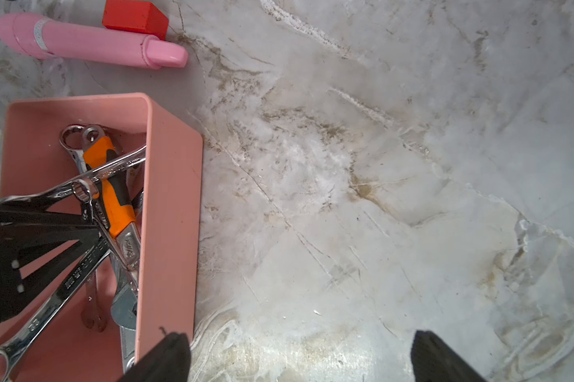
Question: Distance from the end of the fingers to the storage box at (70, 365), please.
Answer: Roughly 27.9 cm.

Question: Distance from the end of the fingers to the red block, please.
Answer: Roughly 33.7 cm.

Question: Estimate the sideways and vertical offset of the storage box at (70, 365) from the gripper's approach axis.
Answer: Left by 21.4 cm, down by 15.4 cm.

